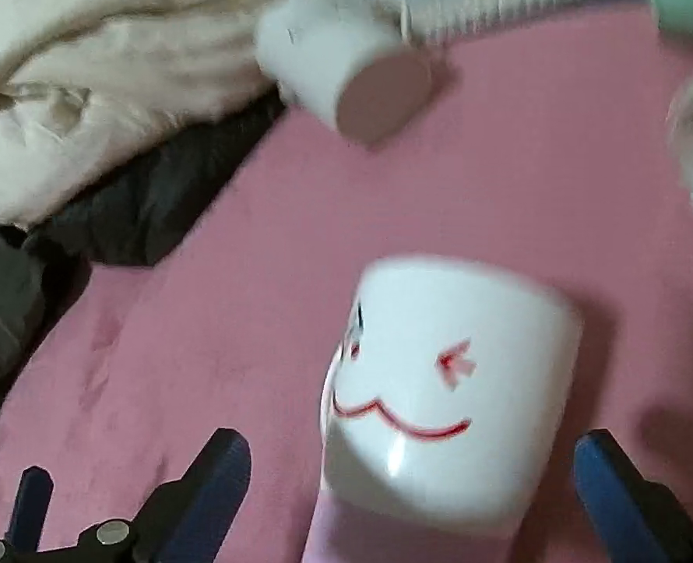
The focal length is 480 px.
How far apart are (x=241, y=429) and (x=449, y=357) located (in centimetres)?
15.4

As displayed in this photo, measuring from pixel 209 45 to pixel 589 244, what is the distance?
32.7cm

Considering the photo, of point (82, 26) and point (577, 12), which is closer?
point (577, 12)

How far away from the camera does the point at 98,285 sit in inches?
17.50

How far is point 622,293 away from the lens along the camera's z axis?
0.569ft

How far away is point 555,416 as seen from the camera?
4.96 inches

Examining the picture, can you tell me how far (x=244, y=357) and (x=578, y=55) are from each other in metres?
0.277

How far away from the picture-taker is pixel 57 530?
1.001 ft

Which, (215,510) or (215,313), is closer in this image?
(215,510)

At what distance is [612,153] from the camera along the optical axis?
0.207m

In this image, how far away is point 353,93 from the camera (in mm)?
263

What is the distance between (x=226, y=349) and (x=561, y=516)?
20.4cm

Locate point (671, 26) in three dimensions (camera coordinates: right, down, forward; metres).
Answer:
(0.187, -0.158, 0.207)

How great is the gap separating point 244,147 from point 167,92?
8.5 centimetres

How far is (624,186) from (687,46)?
13.3 cm

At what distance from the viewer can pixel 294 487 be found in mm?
201

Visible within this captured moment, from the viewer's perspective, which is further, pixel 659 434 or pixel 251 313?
pixel 251 313

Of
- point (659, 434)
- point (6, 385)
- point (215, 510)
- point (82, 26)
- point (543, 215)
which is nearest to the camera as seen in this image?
point (215, 510)

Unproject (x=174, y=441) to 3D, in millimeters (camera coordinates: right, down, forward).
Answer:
(-105, 93, 263)

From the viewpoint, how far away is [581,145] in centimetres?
22.0

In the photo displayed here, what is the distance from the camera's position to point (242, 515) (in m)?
0.210

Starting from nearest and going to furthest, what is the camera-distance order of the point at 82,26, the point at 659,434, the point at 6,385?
the point at 659,434, the point at 82,26, the point at 6,385

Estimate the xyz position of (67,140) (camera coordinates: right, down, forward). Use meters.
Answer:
(-0.233, -0.116, 0.334)
